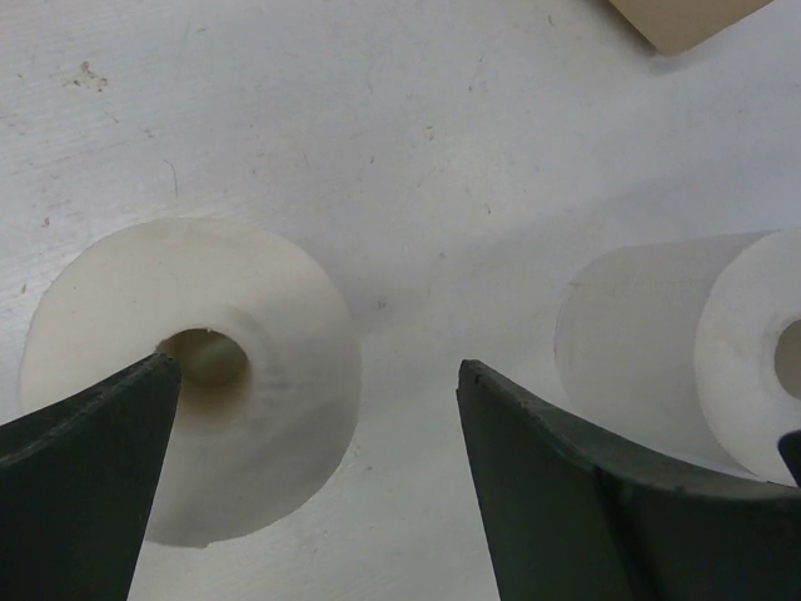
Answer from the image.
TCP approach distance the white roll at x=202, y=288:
0.035 m
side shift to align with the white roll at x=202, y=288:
left: 0.038 m
